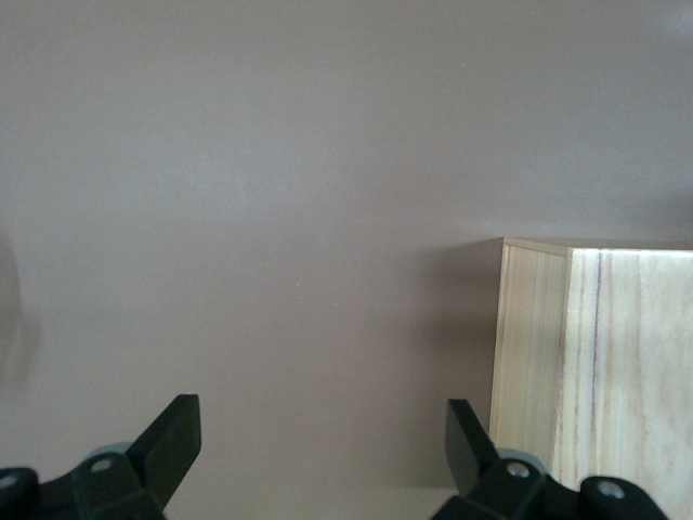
The wooden box located at (595, 368) has a depth from the camera of 43.3 cm.
The camera sees the spot at pixel (627, 186) at a depth of 61.5 cm.
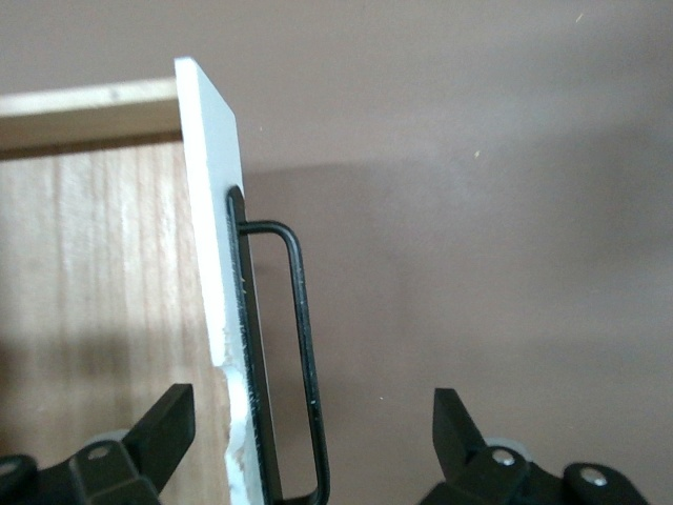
The panel located at (216, 264) has a depth from the camera of 15.1 cm.
The camera sees the spot at pixel (221, 395) at a depth of 21.8 cm.
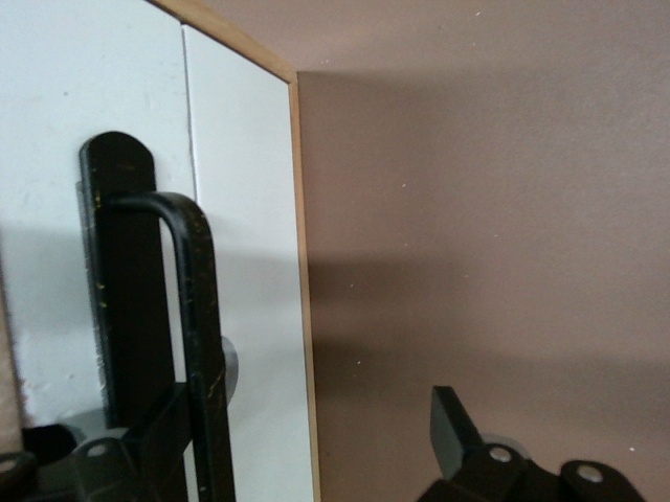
The thin black bar handle located at (194, 335) has a depth from the camera of 13.0 cm.
The camera sees the spot at pixel (645, 372) at a depth of 22.7 cm.
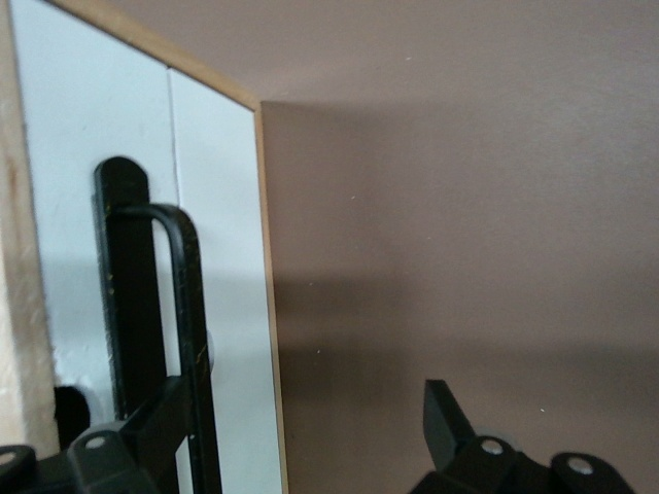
The spot at pixel (201, 185) has a depth from the camera of 23.6 cm.
The camera sees the handle located at (191, 310) at a depth of 16.6 cm.
